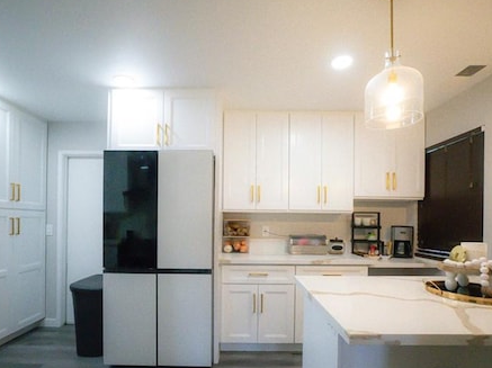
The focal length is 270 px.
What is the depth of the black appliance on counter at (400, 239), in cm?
303.8
